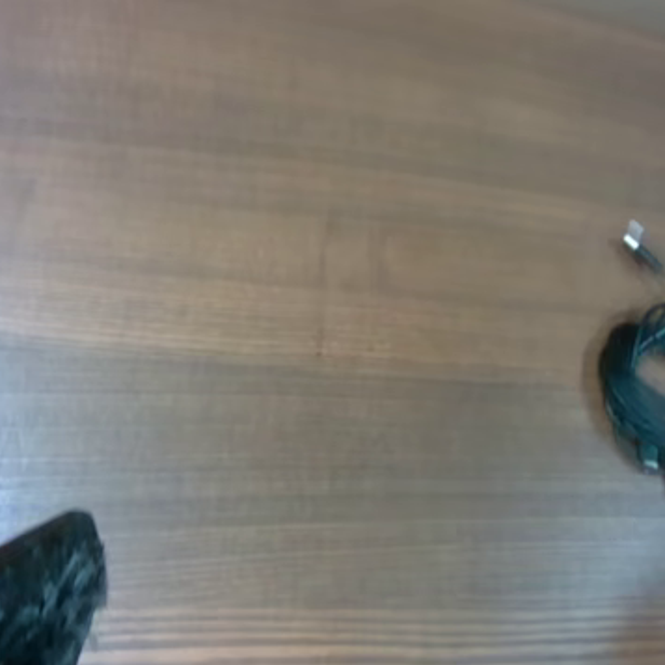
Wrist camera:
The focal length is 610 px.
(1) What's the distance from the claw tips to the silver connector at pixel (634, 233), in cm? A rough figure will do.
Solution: The silver connector at pixel (634, 233) is 41 cm away.
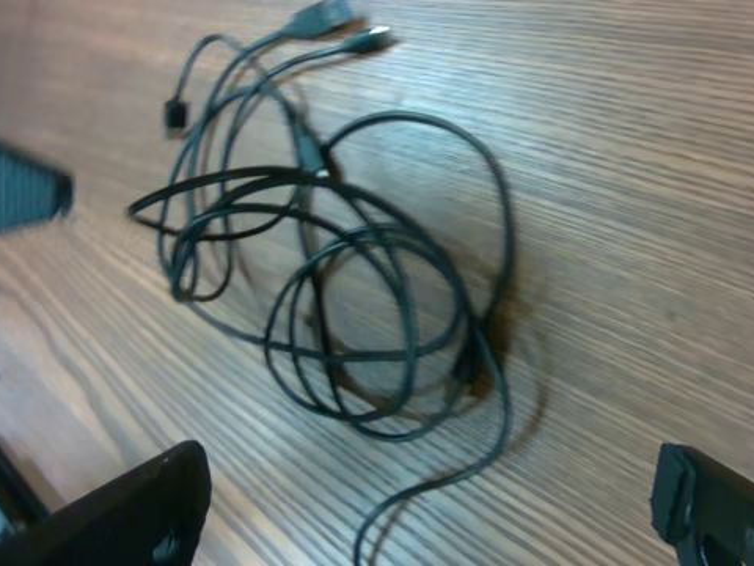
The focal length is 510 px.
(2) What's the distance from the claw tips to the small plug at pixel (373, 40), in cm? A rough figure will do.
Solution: The small plug at pixel (373, 40) is 23 cm away.
